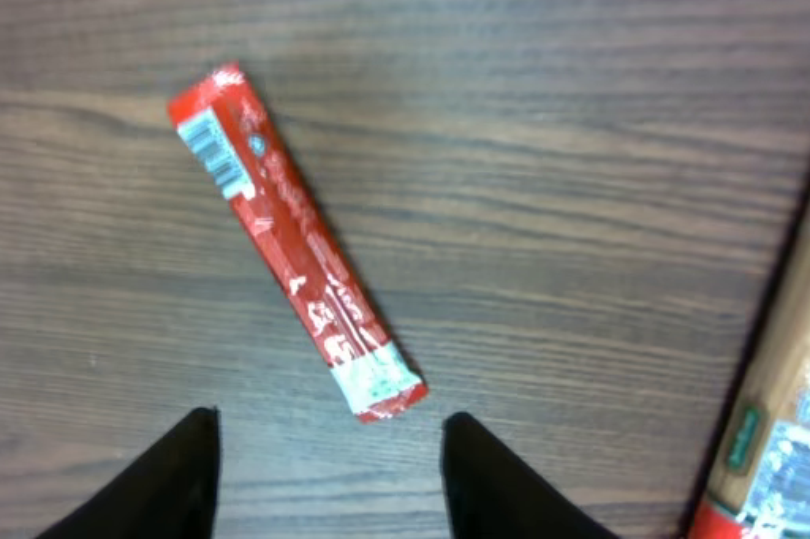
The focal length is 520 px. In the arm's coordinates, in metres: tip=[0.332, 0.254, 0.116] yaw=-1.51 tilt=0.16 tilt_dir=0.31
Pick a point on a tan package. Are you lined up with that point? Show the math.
Tan package: at (777, 476)
Going straight down, the gripper lands at: (348, 261)
Error right in the image ~ 0.170 m
Error up in the image ~ -0.078 m
Image right, in the arm's axes = (cos(yaw), sin(yaw)) = (cos(-1.51), sin(-1.51)) = (0.061, -0.998)
Image up, in the arm's axes = (-sin(yaw), cos(yaw)) = (0.998, 0.061)
Move = error right * image right + error up * image up = 0.170 * (0.061, -0.998) + (-0.078) * (0.998, 0.061) = (-0.067, -0.174) m
New position = tip + move = (0.332, 0.254) + (-0.067, -0.174) = (0.265, 0.080) m
Length of the move = sqrt((-0.067)**2 + (-0.174)**2) = 0.186 m
Lined up (within 0.02 m)? 0.186 >= 0.02, so no
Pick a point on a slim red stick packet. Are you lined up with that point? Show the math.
Slim red stick packet: at (219, 113)
Going straight down, the gripper lands at: (348, 261)
Error right in the image ~ -0.048 m
Error up in the image ~ 0.057 m
Image right, in the arm's axes = (cos(yaw), sin(yaw)) = (cos(-1.51), sin(-1.51)) = (0.061, -0.998)
Image up, in the arm's axes = (-sin(yaw), cos(yaw)) = (0.998, 0.061)
Move = error right * image right + error up * image up = -0.048 * (0.061, -0.998) + 0.057 * (0.998, 0.061) = (0.054, 0.051) m
New position = tip + move = (0.332, 0.254) + (0.054, 0.051) = (0.386, 0.305) m
Length of the move = sqrt(0.054**2 + 0.051**2) = 0.074 m
Lined up (within 0.02 m)? 0.074 >= 0.02, so no
